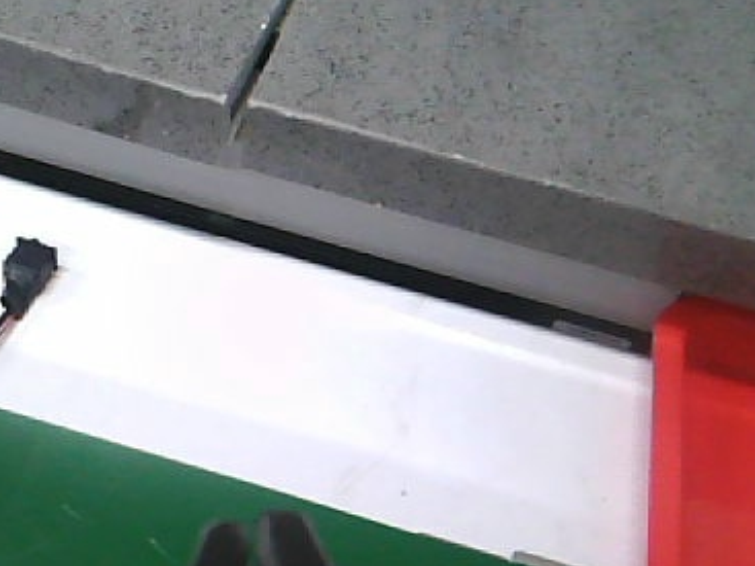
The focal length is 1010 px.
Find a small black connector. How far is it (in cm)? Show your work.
Location: (31, 264)
Endpoints: (5, 310), (42, 243)
Size in the image = sqrt((42 - 5)**2 + (310 - 243)**2) = 77 px
Physical size ~ 3.9 cm
Depth = focal length * physical size / size in the image = 1010 * 3.9 / 77 = 51.2 cm
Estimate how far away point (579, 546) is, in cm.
43.0
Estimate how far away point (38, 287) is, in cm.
48.9
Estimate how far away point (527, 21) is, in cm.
51.6
